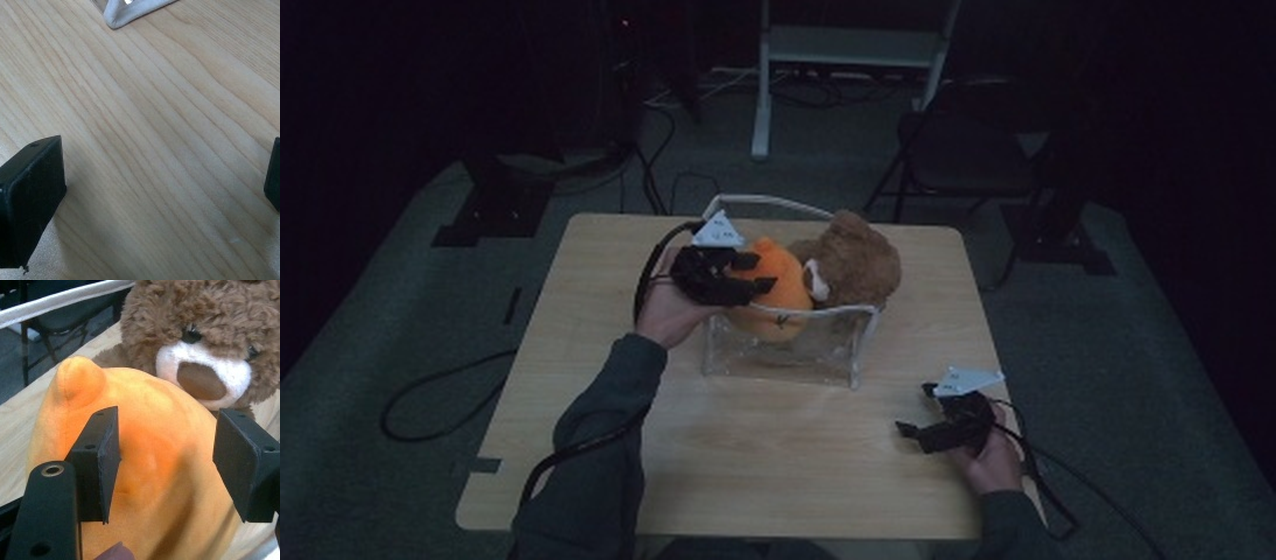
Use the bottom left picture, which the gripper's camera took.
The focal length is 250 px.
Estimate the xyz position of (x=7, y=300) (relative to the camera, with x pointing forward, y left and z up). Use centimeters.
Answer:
(98.6, 51.3, 46.4)

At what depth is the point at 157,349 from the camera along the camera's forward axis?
0.165 metres

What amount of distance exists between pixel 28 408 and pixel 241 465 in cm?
38.2

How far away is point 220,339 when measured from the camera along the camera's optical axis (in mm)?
142

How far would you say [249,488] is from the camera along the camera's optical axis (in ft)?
0.258

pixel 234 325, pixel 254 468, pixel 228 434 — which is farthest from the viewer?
pixel 234 325

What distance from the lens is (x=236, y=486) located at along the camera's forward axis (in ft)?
0.289

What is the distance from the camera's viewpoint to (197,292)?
141 mm

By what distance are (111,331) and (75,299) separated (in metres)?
0.347

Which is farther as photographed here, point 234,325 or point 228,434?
point 234,325

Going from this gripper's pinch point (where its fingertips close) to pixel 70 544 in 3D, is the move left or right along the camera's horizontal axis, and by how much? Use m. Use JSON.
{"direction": "left", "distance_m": 0.025}

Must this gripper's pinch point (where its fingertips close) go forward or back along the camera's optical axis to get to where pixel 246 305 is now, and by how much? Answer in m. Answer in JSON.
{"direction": "forward", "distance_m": 0.025}

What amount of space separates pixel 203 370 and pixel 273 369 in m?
0.049

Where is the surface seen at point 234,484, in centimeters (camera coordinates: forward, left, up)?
(8.9, -3.4, -2.3)

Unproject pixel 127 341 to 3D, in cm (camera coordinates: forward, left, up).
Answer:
(18.3, 0.9, 5.7)

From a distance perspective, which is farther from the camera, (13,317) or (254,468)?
(13,317)

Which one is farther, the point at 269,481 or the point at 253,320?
the point at 253,320

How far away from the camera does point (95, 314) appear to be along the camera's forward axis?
968 mm

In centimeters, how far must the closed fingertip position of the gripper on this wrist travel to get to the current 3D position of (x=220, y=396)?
6.0

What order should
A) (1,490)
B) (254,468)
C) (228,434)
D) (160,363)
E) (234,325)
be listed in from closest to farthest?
(254,468) < (228,434) < (234,325) < (160,363) < (1,490)

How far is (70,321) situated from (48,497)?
3.119ft

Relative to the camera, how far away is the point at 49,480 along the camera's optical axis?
68mm

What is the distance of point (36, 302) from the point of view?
18.5cm

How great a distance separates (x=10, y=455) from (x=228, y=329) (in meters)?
0.325

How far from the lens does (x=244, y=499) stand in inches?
3.20

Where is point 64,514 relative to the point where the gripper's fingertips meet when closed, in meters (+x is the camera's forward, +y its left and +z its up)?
(-0.057, 0.029, -0.013)
